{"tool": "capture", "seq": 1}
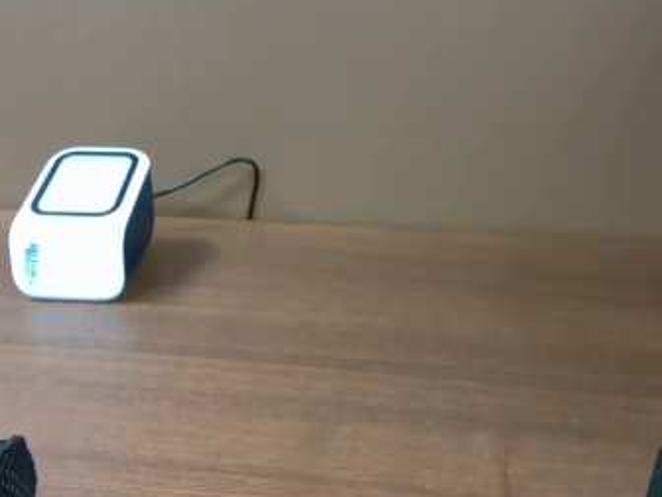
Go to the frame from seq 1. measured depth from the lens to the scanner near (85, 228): 47.8 cm.
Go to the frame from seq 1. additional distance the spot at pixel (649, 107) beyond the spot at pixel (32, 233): 8.3 cm.
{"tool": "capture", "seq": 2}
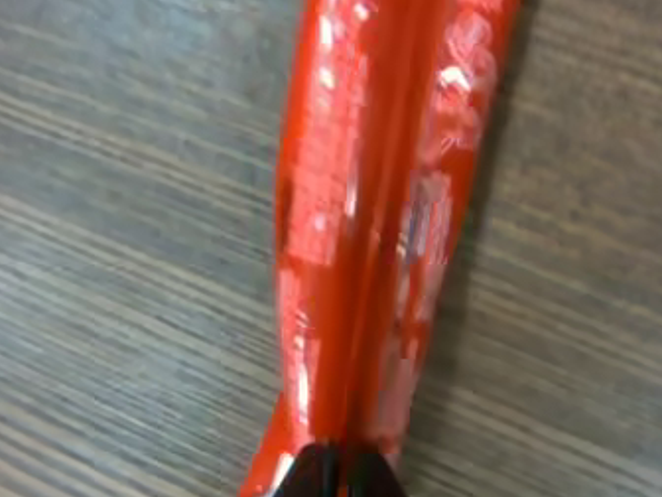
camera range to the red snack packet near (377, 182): 9.5 cm.
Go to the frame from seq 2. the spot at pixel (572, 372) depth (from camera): 10.5 cm.
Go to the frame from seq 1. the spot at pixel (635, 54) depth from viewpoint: 54.3 cm.
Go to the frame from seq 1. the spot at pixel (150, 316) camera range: 47.8 cm.
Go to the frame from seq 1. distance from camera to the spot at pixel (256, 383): 40.9 cm.
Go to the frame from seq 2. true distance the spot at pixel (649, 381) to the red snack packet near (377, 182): 5.4 cm.
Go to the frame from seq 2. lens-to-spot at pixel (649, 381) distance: 10.2 cm.
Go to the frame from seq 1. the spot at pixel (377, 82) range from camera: 57.3 cm.
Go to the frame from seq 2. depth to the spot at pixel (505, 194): 10.1 cm.
